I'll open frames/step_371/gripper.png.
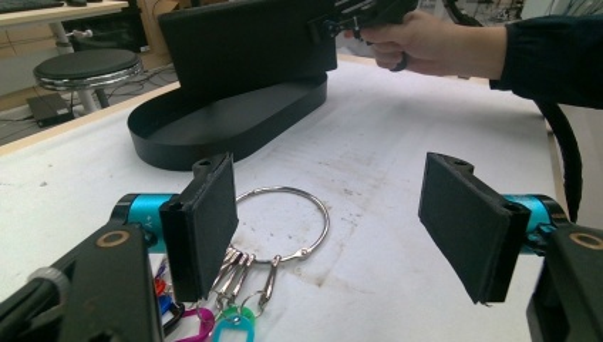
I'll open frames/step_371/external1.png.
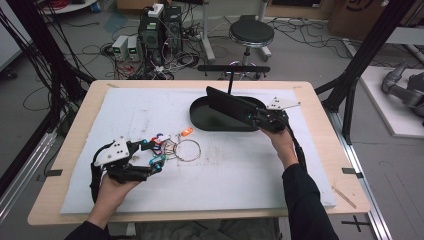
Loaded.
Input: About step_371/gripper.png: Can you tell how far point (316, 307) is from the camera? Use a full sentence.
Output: Point (316, 307) has a depth from the camera of 188 mm.
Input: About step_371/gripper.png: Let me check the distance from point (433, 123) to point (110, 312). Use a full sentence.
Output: As the crow flies, point (433, 123) to point (110, 312) is 406 mm.
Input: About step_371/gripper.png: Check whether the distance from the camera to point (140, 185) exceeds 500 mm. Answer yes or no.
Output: no
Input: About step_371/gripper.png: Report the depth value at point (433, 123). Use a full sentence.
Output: Looking through the camera, point (433, 123) is about 393 mm away.
